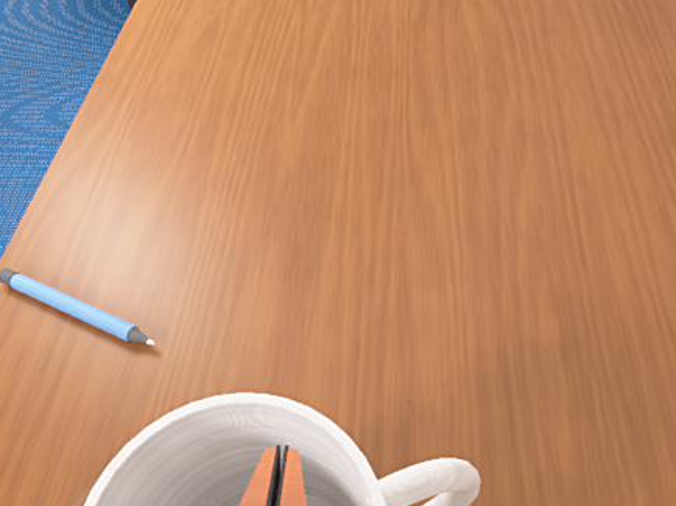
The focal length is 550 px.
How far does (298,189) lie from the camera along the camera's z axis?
360 millimetres

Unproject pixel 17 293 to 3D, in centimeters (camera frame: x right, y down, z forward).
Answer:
(-18.8, 2.4, 32.1)

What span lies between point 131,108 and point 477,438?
1.131ft

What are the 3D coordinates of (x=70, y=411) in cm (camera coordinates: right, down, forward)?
(-13.5, 8.0, 26.8)

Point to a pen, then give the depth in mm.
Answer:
(73,307), 300 mm

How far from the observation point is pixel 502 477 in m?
0.234

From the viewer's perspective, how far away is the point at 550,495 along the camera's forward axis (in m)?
0.228

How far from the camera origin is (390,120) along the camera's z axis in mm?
398

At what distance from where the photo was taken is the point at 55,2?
2469 mm

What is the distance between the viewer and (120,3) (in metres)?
2.414

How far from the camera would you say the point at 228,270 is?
32.1cm

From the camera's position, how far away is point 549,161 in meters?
0.360
